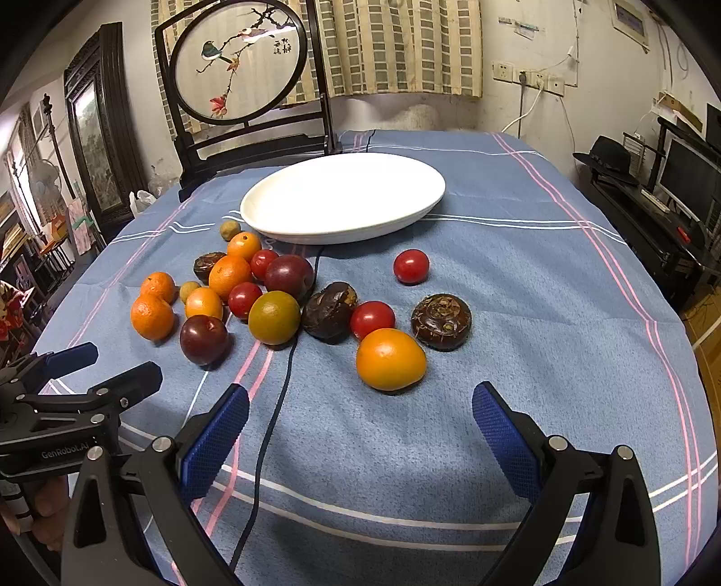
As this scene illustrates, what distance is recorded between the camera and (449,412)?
0.150 metres

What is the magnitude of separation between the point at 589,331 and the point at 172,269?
1.464ft

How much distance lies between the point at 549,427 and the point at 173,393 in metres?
0.265

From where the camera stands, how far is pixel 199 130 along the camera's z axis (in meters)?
0.934

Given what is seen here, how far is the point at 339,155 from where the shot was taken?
1.334 ft

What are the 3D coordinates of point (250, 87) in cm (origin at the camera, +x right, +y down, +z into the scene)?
(-44.5, -87.2, 78.2)

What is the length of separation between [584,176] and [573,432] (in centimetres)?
140.4

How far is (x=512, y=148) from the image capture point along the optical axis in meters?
0.479

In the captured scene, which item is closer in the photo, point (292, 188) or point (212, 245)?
point (212, 245)

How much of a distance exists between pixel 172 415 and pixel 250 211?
0.823 ft

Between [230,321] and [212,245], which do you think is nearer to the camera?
[230,321]

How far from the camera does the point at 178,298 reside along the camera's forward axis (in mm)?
252

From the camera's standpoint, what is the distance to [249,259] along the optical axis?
0.838 ft

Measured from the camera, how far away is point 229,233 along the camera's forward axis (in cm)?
31.0

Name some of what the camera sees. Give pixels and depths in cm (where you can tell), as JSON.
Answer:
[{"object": "red cherry tomato", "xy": [372, 318], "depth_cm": 17.9}, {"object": "glossy orange fruit", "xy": [390, 359], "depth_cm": 14.9}, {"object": "thin black cable", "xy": [279, 406]}]

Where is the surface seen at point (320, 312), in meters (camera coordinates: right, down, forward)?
(-0.028, 0.004, 0.185)

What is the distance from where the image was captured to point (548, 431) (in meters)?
0.129

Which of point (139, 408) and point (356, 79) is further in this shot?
point (356, 79)
